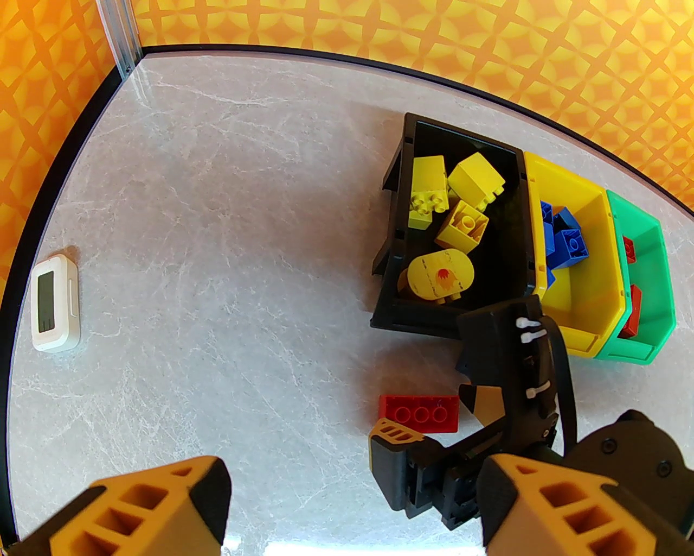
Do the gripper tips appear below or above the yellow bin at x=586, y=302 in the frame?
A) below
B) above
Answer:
A
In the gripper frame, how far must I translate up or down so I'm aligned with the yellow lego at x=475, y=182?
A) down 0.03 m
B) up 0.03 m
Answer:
B
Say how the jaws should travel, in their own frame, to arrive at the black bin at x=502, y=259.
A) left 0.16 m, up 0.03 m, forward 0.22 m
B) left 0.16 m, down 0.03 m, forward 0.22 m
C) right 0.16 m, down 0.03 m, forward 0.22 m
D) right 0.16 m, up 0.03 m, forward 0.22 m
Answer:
C
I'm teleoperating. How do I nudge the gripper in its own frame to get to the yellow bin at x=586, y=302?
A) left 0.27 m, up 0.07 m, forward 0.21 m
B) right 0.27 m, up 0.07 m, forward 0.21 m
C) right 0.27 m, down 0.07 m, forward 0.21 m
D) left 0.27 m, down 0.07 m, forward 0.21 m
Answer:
C
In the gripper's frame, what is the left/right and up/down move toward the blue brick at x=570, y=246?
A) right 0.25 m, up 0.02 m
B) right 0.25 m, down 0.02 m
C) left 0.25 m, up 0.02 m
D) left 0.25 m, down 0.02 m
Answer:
B
